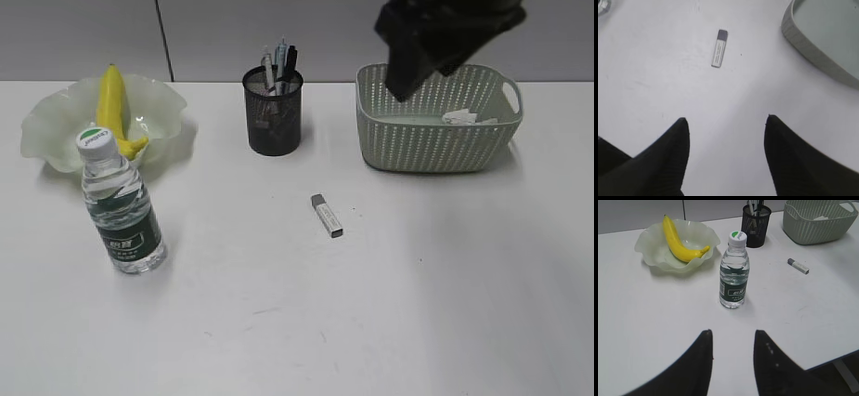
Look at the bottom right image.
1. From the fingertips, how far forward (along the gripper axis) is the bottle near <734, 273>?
26.0 centimeters ahead.
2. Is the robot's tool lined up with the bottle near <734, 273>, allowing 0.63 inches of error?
No.
